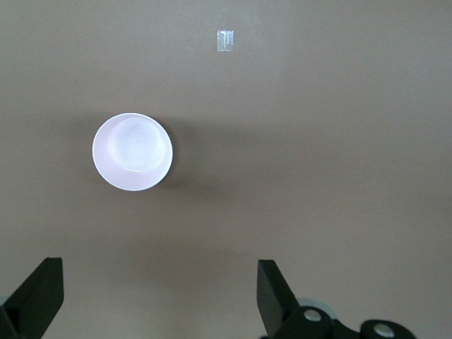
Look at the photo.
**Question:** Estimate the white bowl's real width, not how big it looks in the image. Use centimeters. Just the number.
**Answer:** 12.2

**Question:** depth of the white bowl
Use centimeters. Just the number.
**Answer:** 53.4

